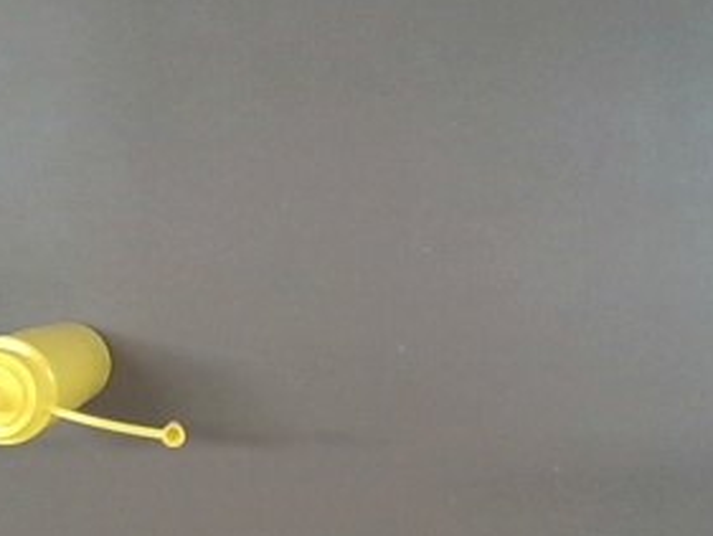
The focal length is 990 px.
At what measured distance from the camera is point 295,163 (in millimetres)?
566

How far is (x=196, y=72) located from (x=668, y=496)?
369mm

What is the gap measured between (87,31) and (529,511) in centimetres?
37.6

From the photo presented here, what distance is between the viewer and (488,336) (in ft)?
1.884

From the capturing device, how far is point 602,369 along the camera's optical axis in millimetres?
580

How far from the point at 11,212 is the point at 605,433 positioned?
1.204ft

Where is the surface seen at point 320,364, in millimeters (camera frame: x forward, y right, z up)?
(566, -21, -56)

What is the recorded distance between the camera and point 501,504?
0.575 metres

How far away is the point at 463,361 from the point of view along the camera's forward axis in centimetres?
57.3

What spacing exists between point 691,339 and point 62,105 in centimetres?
38.7

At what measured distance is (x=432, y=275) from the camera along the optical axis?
571 millimetres

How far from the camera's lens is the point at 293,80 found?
56.6cm

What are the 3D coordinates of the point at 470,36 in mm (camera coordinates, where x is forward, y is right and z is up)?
(574, 63, 130)

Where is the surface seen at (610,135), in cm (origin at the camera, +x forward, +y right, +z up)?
(58.1, 14.4, 7.4)

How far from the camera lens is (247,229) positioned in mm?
563

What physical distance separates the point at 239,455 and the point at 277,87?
21.2cm

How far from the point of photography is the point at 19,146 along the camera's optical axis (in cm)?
55.4

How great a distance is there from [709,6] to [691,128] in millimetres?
69
